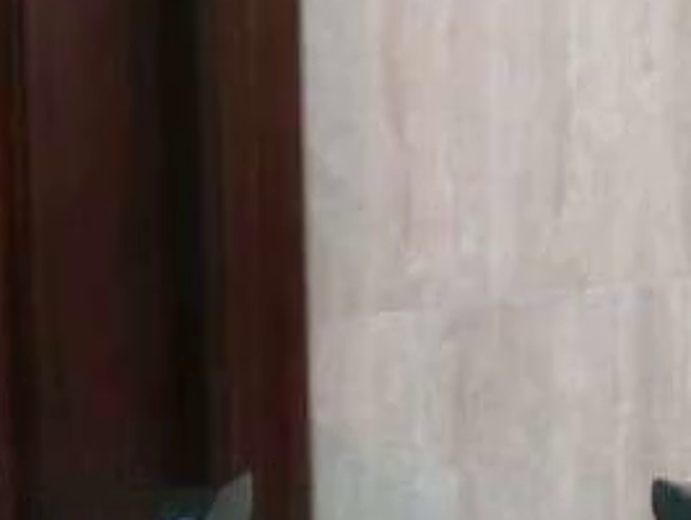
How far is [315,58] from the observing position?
65.3cm

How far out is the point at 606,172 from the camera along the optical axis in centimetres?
76.0

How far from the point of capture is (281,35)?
0.62 metres

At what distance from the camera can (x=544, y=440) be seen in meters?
0.75

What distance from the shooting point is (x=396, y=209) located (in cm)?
68.4

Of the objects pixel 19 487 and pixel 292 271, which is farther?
pixel 19 487

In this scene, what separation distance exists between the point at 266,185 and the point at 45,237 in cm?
18.8

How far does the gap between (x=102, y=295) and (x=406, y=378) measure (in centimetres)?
25.1

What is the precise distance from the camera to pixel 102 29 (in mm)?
687

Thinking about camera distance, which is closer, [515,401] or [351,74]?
[351,74]

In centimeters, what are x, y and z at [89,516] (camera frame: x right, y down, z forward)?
(-20.7, 15.6, 71.2)

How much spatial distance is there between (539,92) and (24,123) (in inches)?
16.67

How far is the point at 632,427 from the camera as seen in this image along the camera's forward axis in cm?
78.5

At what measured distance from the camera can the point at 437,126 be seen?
2.277 ft

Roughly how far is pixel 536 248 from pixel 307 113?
22.7cm

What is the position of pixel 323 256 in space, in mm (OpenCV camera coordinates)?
(-16, -3, 664)

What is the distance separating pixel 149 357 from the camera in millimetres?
718

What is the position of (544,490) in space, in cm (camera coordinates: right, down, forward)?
(17.9, 15.4, 75.1)

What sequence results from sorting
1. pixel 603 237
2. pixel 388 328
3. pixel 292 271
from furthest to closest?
1. pixel 603 237
2. pixel 388 328
3. pixel 292 271

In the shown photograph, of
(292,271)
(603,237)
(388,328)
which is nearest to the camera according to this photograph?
(292,271)

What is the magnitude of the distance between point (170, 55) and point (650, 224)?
1.483ft

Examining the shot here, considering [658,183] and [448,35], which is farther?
[658,183]

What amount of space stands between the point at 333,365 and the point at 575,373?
0.23 metres
